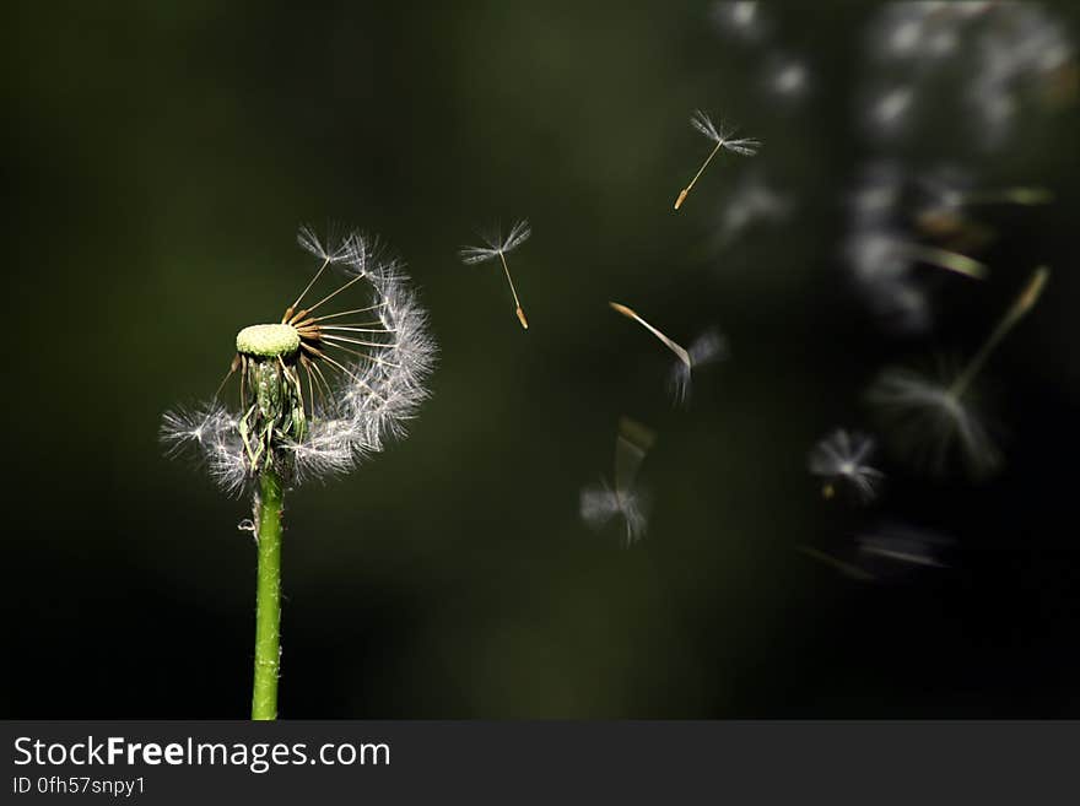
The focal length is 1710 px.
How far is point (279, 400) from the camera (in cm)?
27.5
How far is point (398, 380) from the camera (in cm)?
31.0
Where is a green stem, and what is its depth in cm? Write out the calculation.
Pixel: (266, 598)
Endpoints: (266, 718), (269, 470)
Apparent span = √((269 - 266)² + (718 - 470)²) = 248 px
Real span ≈ 4.0 cm
Depth = focal length × real span / apparent span = 1710 × 4.0 / 248 = 27.6 cm
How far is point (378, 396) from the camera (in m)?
0.308
